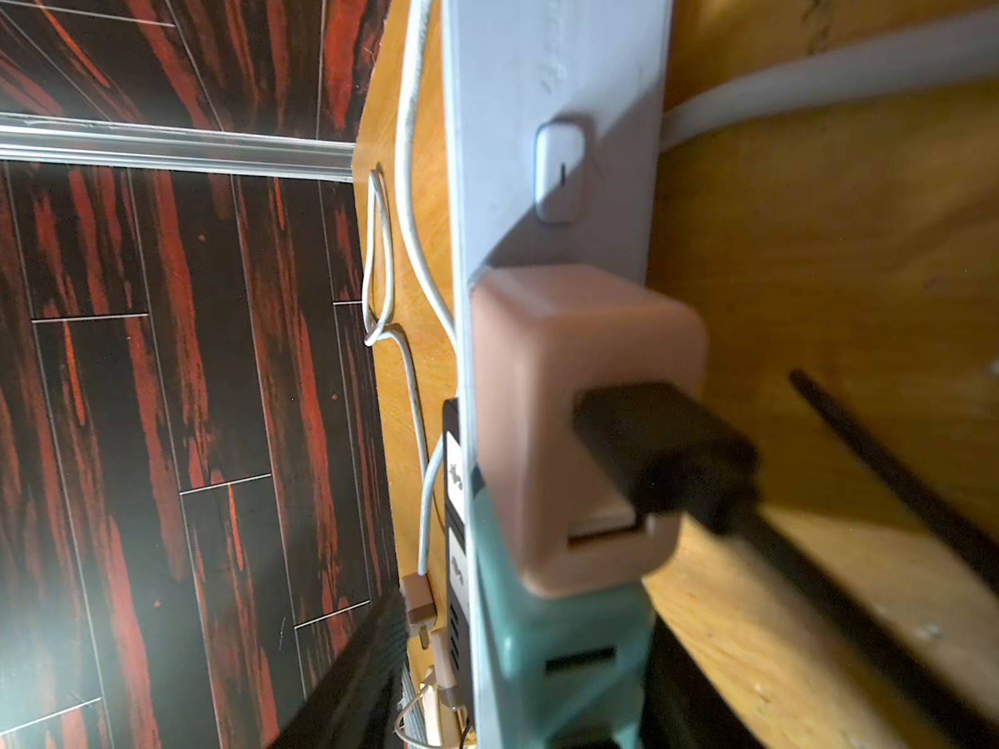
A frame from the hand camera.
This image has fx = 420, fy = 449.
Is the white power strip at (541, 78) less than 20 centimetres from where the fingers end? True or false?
True

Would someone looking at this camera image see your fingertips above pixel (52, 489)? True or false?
False

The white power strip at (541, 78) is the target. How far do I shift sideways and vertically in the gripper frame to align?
0.2 centimetres right / 9.8 centimetres up

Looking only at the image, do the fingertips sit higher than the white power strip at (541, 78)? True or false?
False

